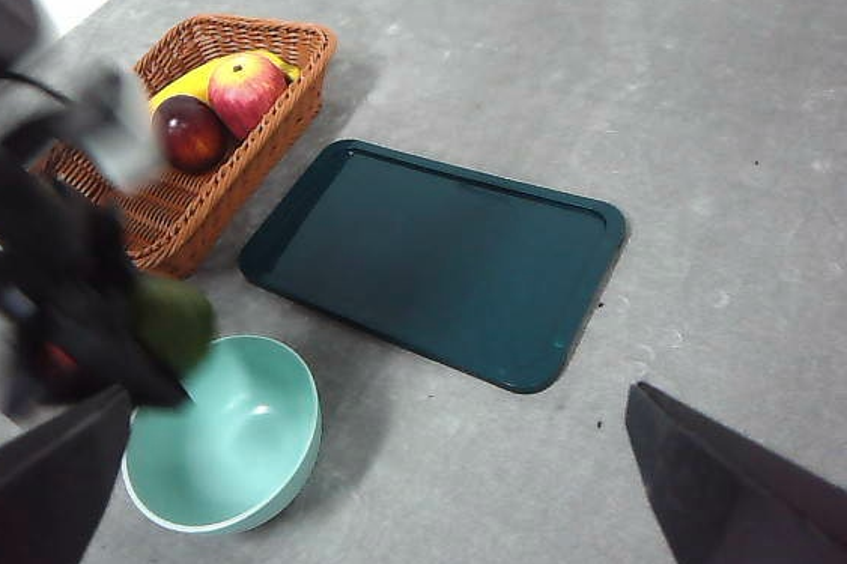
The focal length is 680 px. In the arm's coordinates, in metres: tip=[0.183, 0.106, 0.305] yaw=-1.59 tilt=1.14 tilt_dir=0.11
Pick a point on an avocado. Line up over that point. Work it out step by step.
Avocado: pixel (173, 319)
Where the gripper would land: below the picture
Offset right in the picture ≈ -0.145 m
Offset up in the picture ≈ 0.144 m
Picture right, in the arm's axes = (cos(yaw), sin(yaw)) = (cos(-1.59), sin(-1.59)) = (-0.019, -1.000)
Picture up, in the arm's axes = (-sin(yaw), cos(yaw)) = (1.000, -0.019)
Move = offset right · picture right + offset up · picture up = -0.145 · (-0.019, -1.000) + 0.144 · (1.000, -0.019) = (0.147, 0.142) m
Goal = tip + move = (0.183, 0.106) + (0.147, 0.142) = (0.330, 0.248) m
Length of the move = √(0.147² + 0.142²) = 0.204 m
Lined up already (within 0.02 m)? 0.204 ≥ 0.02, so no
